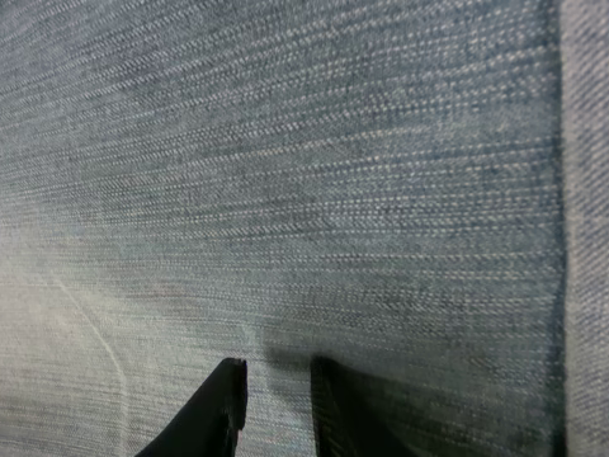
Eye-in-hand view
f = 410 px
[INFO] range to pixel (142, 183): 101mm
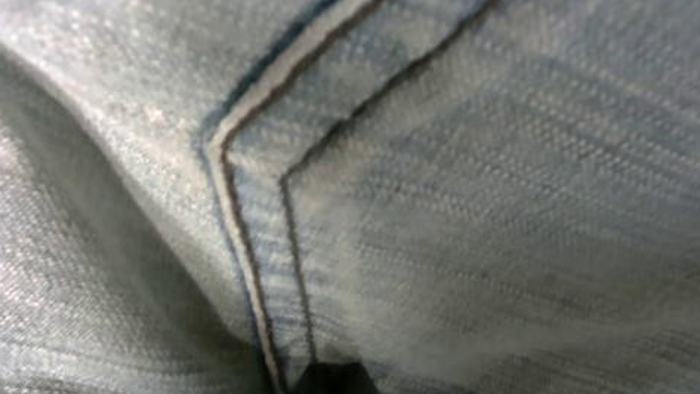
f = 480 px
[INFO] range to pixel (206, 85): 76mm
